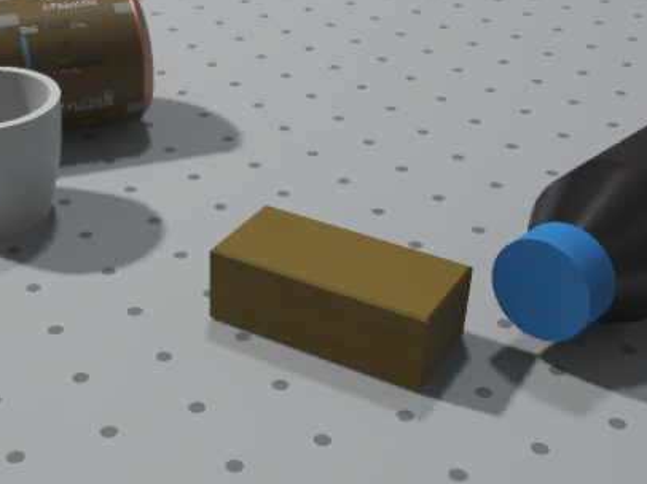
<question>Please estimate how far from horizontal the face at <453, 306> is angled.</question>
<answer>89°</answer>
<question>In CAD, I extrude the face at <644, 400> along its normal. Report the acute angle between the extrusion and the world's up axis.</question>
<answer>0°</answer>
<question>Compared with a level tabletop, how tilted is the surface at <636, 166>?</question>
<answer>2°</answer>
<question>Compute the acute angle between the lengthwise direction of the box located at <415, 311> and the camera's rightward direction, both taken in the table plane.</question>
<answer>28°</answer>
